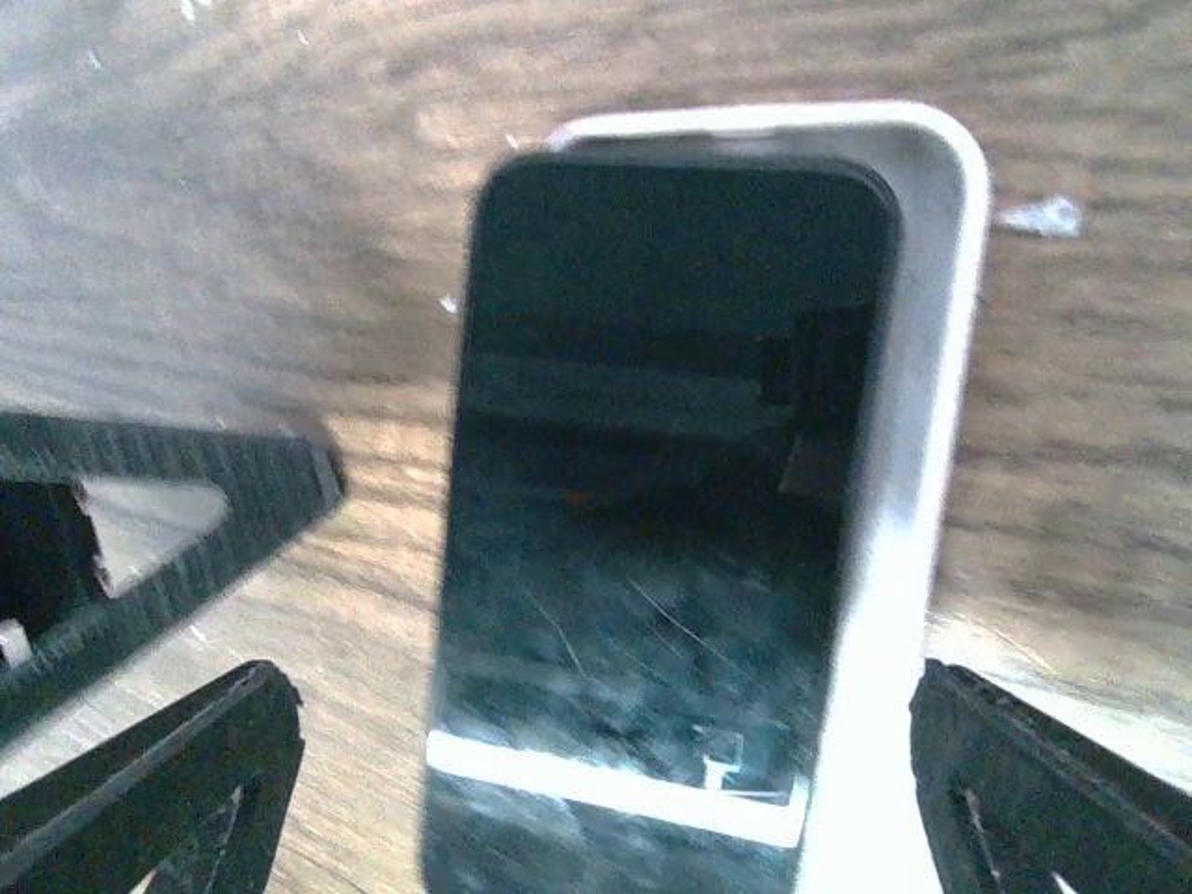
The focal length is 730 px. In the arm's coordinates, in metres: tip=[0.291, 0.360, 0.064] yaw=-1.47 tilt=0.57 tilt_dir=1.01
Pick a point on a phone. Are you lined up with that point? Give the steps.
Phone: at (673, 315)
Going straight down, the gripper lands at: (683, 637)
Gap right in the picture ≈ -0.002 m
Gap up in the picture ≈ 0.053 m
Picture right, in the arm's axes = (cos(yaw), sin(yaw)) = (cos(-1.47), sin(-1.47)) = (0.101, -0.995)
Picture up, in the arm's axes = (-sin(yaw), cos(yaw)) = (0.995, 0.101)
Move = gap right × picture right + gap up × picture up = -0.002 × (0.101, -0.995) + 0.053 × (0.995, 0.101) = (0.053, 0.007) m
Goal = tip + move = (0.291, 0.360) + (0.053, 0.007) = (0.344, 0.367) m
Distance to move = √(0.053² + 0.007²) = 0.053 m
Lined up (within 0.02 m)? 0.053 ≥ 0.02, so no
